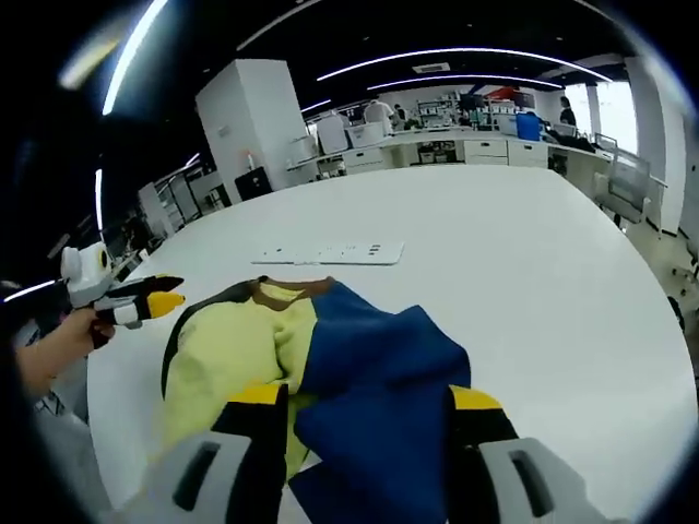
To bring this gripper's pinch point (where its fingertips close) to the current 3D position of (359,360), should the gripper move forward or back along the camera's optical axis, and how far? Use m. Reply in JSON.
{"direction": "forward", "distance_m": 0.031}

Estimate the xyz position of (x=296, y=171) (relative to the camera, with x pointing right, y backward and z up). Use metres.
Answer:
(-0.815, -2.590, 1.368)

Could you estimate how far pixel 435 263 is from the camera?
287 millimetres

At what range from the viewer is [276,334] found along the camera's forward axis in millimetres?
174

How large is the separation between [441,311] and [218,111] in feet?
10.853

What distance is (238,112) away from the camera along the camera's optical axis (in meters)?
1.873

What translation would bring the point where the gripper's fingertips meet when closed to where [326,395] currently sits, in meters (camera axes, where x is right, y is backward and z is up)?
(-0.036, -0.021, -0.027)

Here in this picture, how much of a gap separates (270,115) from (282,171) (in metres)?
0.796

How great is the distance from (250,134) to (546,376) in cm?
294.9

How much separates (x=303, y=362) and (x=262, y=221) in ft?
2.053

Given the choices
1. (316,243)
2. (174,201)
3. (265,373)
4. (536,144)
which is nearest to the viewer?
(265,373)

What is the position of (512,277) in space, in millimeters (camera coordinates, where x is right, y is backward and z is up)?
(179, -231, 3)

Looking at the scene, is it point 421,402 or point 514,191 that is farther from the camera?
point 514,191

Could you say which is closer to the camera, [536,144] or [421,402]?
[421,402]

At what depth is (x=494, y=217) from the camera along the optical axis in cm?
34.9

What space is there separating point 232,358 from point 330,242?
0.932 ft

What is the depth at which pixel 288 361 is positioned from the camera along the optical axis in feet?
0.514

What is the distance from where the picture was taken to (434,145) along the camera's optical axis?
3.834 metres

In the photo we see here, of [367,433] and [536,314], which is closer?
[367,433]

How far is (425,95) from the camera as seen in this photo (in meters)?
4.518

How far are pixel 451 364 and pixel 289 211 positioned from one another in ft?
2.078

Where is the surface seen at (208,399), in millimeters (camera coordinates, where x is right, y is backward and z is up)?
(-121, -134, -94)

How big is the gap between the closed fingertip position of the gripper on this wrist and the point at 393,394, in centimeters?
3.3

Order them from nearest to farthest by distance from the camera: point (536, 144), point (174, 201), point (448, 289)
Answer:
point (448, 289) → point (536, 144) → point (174, 201)

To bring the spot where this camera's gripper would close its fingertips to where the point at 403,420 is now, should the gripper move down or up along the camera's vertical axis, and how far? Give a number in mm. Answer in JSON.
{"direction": "down", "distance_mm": 37}

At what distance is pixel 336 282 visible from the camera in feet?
0.980

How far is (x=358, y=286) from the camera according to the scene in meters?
0.287
